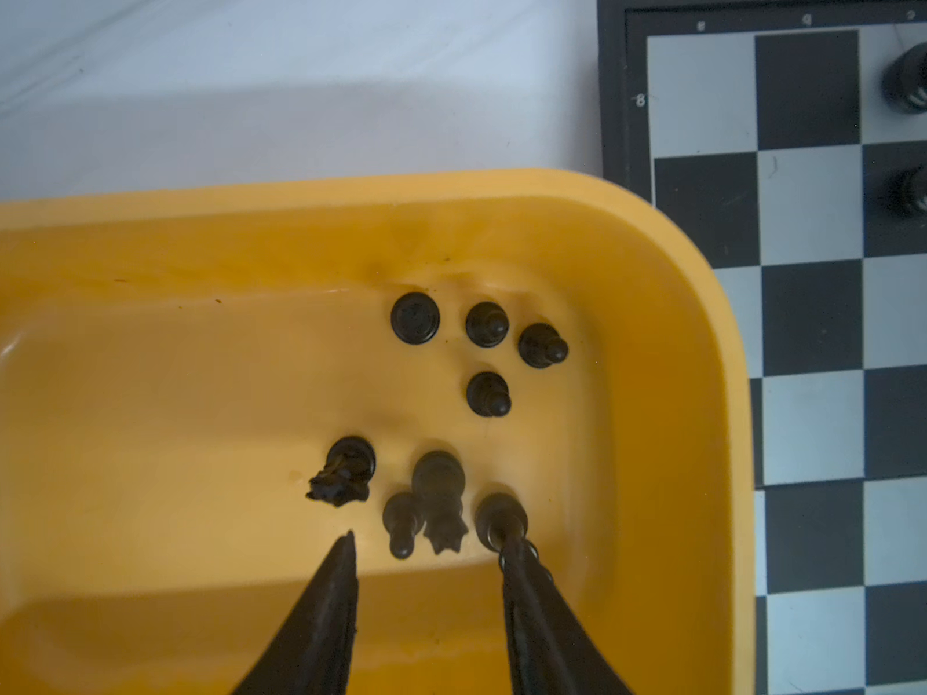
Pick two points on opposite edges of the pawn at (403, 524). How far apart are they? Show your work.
Physical size ≈ 2.2 cm
Opposite edges: (395, 493), (411, 552)
Size in pixels = √((411 − 395)² + (552 − 493)²) = 61 px
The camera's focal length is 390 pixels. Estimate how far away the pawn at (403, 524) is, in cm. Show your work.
Distance = focal length × physical size / size in pixels = 390 × 2.2 / 61 = 14.1 cm
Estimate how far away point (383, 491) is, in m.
0.148
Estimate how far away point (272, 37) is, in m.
0.143
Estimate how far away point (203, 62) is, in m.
0.142
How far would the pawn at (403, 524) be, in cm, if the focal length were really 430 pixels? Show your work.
Distance = focal length × physical size / size in pixels = 430 × 2.2 / 61 = 15.5 cm
